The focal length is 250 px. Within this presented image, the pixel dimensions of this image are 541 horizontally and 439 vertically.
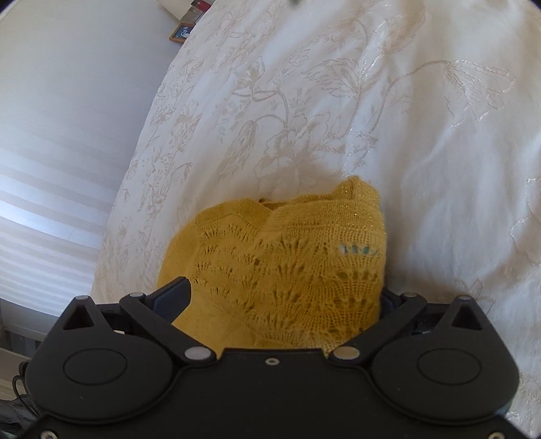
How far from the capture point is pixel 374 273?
9.3 centimetres

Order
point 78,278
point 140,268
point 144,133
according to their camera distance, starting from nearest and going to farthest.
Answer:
point 140,268, point 144,133, point 78,278

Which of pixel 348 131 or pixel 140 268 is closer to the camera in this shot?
pixel 348 131

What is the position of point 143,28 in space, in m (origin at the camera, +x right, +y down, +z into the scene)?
(-0.821, -1.226, 1.047)

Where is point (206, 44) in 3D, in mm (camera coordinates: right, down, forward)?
(-165, -431, 470)

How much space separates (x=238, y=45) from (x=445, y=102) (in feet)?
1.139

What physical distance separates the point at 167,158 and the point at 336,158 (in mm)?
330

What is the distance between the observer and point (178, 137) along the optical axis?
1.223 feet

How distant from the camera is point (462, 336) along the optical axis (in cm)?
5.4

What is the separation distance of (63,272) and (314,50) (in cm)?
149.1

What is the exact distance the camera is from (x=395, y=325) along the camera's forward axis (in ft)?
0.225

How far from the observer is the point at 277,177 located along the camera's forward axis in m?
0.175

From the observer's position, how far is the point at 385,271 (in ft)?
0.357

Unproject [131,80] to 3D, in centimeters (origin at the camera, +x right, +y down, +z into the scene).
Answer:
(-83.3, -83.9, 111.0)

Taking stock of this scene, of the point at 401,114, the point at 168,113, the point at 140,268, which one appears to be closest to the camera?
the point at 401,114

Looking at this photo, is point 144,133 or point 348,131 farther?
point 144,133

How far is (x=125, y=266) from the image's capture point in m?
0.416

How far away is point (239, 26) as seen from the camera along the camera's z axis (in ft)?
1.185

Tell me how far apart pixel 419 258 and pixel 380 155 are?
5.7 cm

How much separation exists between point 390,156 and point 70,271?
1505 mm

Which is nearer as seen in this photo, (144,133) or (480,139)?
(480,139)

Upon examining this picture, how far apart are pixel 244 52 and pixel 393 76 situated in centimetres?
25.9

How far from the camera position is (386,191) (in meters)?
0.116
